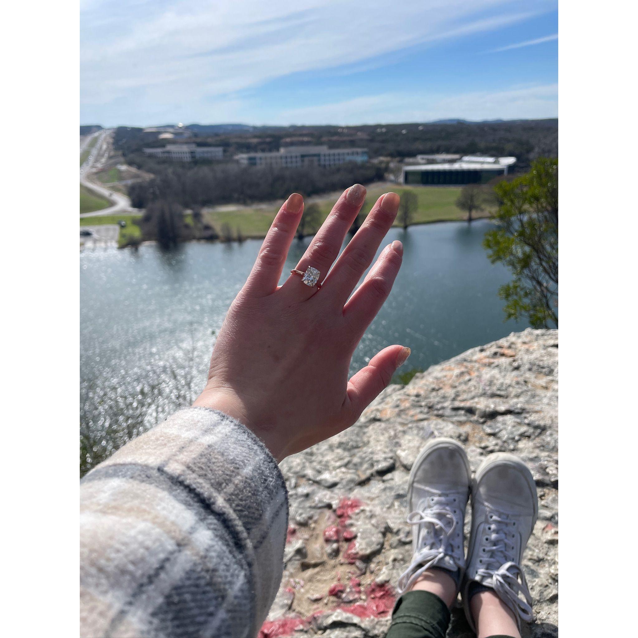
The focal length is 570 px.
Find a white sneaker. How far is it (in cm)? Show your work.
Position in the image: (501, 533)
Edges: (474, 630), (504, 452)
Size in the image = sqrt((504 - 474)**2 + (630 - 452)**2) = 181 px
Actual size ~ 23.0 cm
Distance from the camera = focal length * actual size / size in the image = 570 * 23.0 / 181 = 72.4 cm
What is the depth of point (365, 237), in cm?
53.6
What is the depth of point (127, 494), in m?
0.369
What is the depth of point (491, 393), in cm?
104.4
